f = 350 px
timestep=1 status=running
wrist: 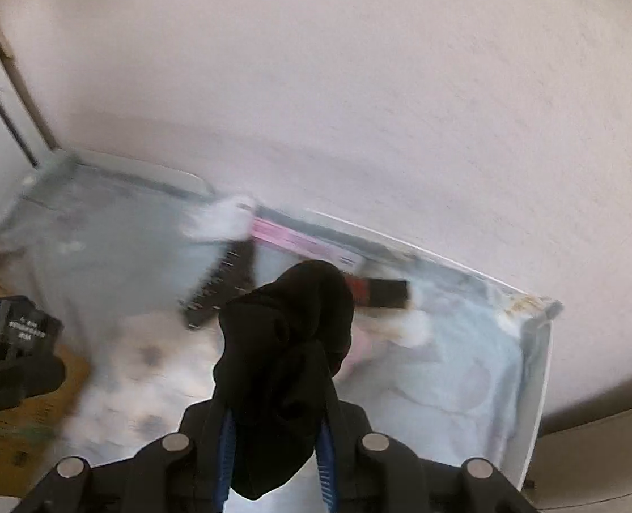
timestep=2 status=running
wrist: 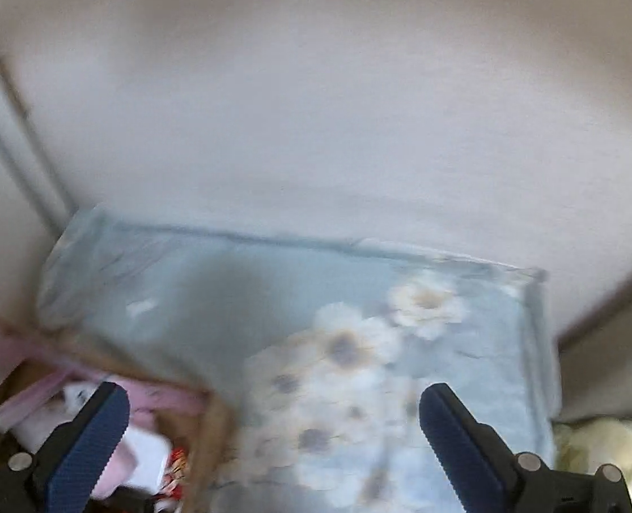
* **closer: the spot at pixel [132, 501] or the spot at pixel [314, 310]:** the spot at pixel [132, 501]
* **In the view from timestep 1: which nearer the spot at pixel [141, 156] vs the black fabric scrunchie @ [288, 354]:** the black fabric scrunchie @ [288, 354]
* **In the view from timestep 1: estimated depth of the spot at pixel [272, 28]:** 8 inches
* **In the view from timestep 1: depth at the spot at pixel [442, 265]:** 12 inches
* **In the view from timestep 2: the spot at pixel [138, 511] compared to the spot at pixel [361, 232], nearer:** the spot at pixel [138, 511]
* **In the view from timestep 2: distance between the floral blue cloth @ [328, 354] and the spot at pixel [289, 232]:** 6 inches
